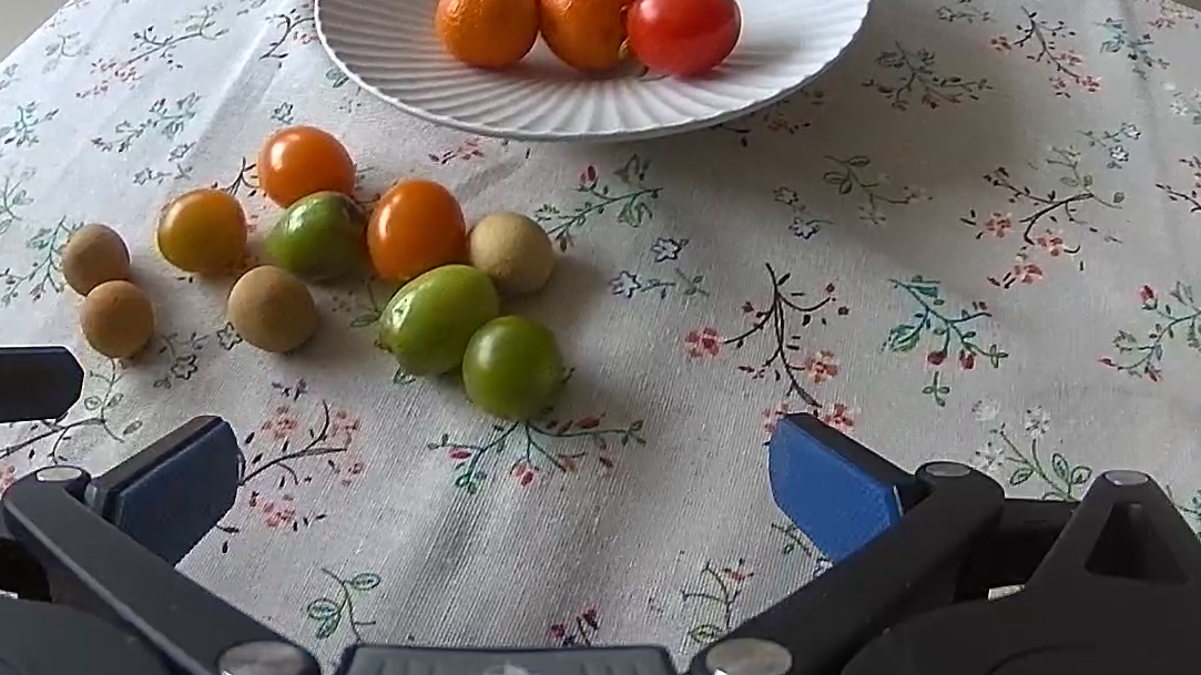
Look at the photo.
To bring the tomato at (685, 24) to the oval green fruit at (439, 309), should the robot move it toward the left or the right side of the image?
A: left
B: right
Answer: A
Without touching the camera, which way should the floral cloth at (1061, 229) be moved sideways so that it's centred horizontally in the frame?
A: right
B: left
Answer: B
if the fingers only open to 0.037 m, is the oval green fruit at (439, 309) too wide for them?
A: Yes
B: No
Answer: B
